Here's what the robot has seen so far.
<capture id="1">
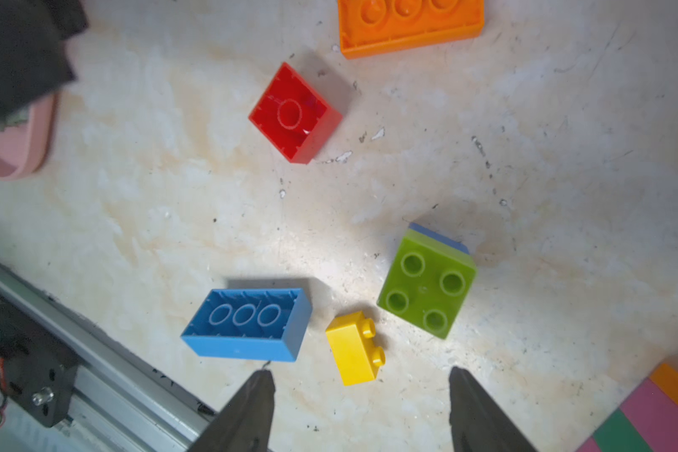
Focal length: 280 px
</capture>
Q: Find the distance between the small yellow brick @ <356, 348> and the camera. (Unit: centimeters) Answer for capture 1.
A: 15.1 cm.
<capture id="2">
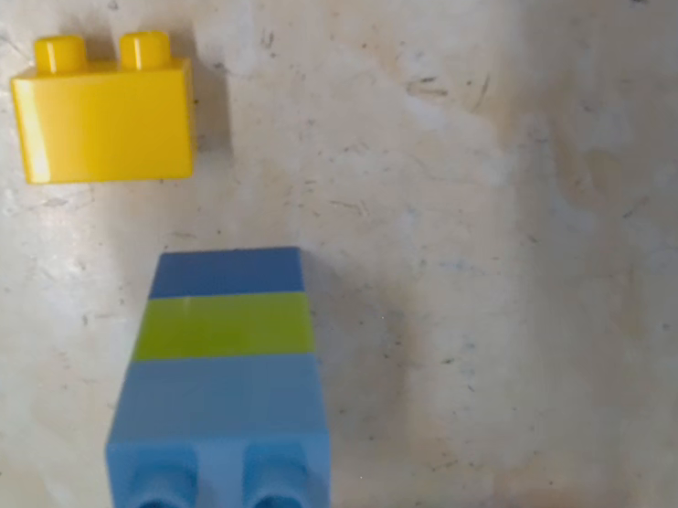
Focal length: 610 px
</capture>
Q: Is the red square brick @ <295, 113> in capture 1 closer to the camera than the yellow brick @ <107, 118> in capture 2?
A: No.
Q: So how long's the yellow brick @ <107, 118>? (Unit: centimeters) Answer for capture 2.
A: 3.2 cm.
